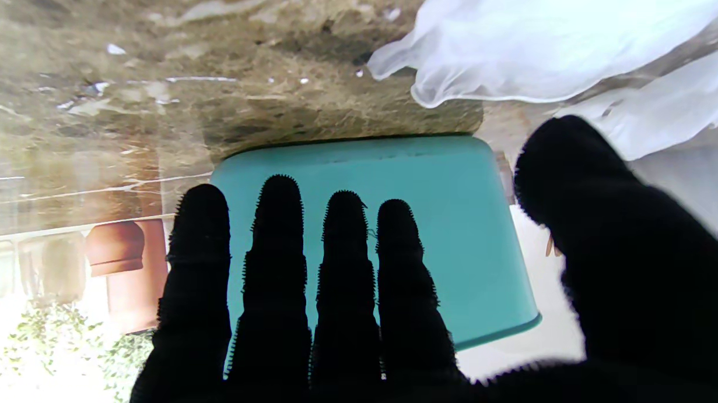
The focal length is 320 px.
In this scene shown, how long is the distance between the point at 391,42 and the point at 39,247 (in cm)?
56.8

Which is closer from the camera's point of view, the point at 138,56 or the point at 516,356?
the point at 138,56

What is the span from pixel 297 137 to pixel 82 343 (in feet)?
1.584

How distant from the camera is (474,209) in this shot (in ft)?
0.816

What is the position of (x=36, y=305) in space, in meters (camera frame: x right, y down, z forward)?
(-0.450, 0.146, 0.419)

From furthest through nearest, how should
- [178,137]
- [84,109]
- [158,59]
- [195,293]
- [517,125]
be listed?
[517,125], [178,137], [84,109], [158,59], [195,293]

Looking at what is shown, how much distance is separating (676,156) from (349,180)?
929 millimetres

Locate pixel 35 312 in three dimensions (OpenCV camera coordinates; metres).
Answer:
(-0.450, 0.155, 0.419)

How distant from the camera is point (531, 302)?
0.812ft

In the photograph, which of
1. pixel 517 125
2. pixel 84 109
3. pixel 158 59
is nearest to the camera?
pixel 158 59

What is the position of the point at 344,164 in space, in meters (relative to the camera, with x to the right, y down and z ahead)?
(-0.010, -0.025, 0.217)

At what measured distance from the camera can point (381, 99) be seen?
0.179 meters

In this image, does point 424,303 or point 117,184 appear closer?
point 424,303

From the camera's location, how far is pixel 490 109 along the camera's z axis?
0.733 ft

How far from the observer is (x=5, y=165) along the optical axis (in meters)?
0.178

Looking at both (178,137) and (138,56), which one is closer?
(138,56)

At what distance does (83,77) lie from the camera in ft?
0.370

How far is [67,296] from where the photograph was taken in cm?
43.1

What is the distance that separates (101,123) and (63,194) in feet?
0.575

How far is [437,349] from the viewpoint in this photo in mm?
91

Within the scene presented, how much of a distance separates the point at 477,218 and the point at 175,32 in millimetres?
221

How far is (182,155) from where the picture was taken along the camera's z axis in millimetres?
216

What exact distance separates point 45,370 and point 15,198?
1.081ft
